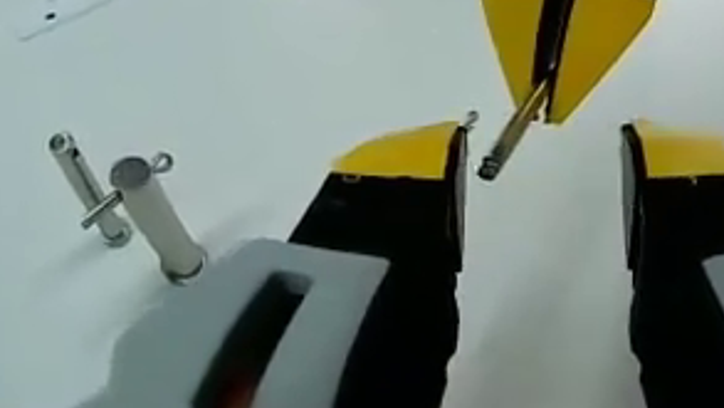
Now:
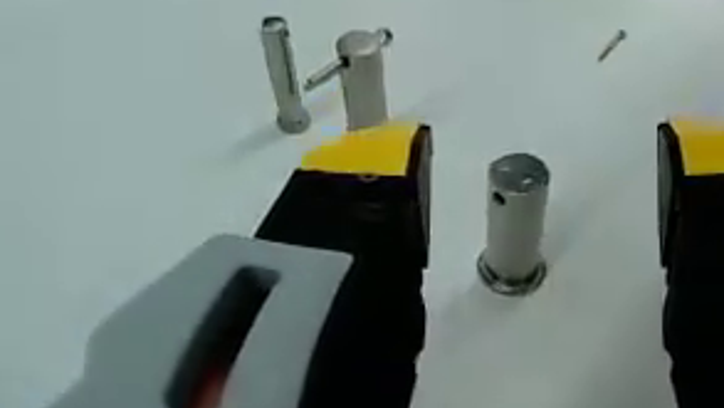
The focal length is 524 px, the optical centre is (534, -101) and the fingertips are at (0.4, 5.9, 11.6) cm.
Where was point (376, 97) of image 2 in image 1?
[167, 222]
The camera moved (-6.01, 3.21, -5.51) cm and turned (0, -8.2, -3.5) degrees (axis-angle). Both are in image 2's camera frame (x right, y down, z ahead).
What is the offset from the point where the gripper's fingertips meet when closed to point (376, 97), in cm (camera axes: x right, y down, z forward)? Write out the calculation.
Match in image 1: (167, 222)
Lens distortion: too large to triangulate
Depth ≈ 21.1 cm
Right of the camera ≈ -6.9 cm
Down from the camera ≈ 8.7 cm
From the fingertips = (right, down, depth) - fingertips = (-6.9, 8.7, 21.1) - (0.4, 5.9, 11.6) = (-7.3, 2.8, 9.5) cm
Is that point where the fingertips would close? no
